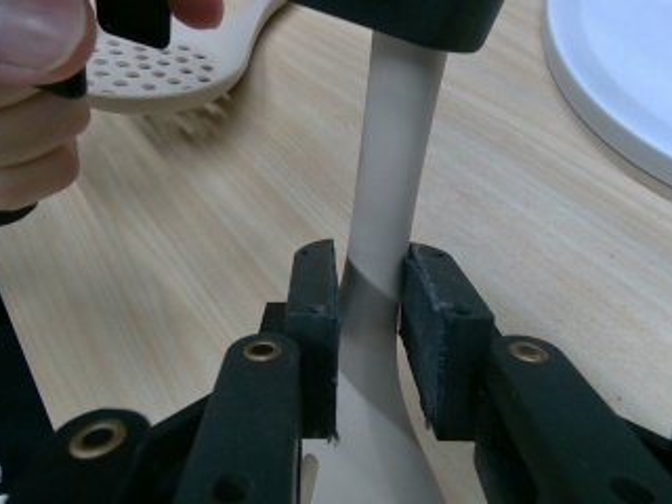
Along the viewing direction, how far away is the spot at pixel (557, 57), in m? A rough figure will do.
0.19 meters.
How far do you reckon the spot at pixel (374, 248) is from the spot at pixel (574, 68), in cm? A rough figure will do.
Straight line: 14 centimeters.
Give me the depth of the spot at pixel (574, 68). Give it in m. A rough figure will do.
About 0.18 meters from the camera.
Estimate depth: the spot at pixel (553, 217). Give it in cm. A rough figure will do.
The depth is 17 centimeters.
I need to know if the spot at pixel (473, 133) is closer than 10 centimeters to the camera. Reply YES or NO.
NO
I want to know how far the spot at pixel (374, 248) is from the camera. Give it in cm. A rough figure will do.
About 9 centimeters from the camera.
